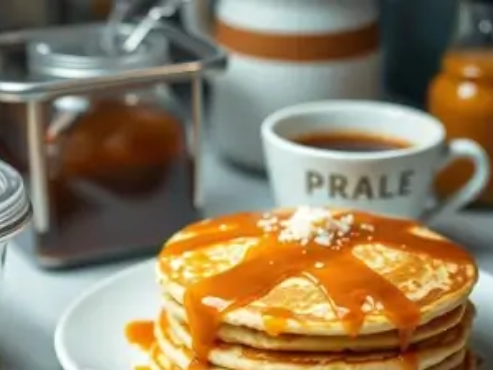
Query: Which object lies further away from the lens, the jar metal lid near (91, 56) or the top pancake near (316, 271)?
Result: jar metal lid
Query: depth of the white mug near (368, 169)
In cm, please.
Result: 111.9
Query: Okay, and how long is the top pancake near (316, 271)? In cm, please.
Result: 14.9
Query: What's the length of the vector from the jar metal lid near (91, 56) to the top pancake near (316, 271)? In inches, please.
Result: 9.6
